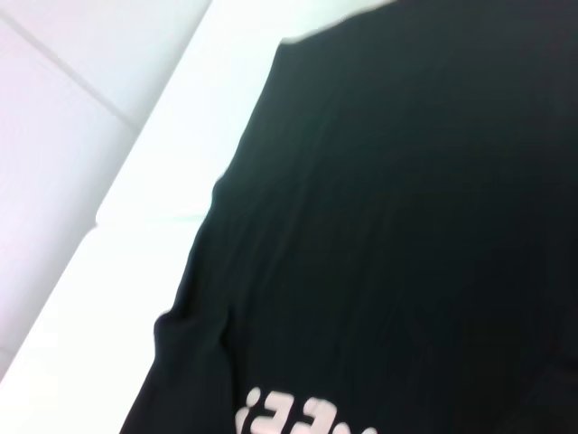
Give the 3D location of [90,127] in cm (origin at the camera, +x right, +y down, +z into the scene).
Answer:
(-33.3, -14.7, 90.0)

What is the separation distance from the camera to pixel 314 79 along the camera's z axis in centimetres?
66.2

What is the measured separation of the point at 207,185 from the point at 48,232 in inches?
12.81

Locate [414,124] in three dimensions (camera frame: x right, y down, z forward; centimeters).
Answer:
(10.9, -8.6, 50.2)

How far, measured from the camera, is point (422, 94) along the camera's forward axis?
519 millimetres

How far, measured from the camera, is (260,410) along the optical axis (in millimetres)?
433

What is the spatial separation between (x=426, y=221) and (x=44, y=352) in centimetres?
54.3

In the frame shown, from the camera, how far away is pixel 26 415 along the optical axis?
661 millimetres

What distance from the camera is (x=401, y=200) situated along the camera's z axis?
46.1cm

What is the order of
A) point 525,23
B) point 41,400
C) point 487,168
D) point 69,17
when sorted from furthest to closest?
point 69,17
point 41,400
point 525,23
point 487,168

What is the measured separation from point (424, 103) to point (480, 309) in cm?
22.4

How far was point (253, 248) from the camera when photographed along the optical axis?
0.554m

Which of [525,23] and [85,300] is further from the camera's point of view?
[85,300]

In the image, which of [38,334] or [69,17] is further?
[69,17]

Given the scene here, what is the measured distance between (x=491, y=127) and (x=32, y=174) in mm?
682

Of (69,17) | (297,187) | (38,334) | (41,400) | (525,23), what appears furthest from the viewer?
(69,17)

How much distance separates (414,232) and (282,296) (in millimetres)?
135

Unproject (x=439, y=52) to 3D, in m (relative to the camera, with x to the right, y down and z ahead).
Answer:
(0.141, -0.161, 0.537)

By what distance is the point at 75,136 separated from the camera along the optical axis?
88.3 cm

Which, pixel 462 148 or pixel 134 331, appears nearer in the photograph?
pixel 462 148

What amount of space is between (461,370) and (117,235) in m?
0.555

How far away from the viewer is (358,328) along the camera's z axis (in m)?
0.418

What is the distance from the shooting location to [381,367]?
38.5 cm
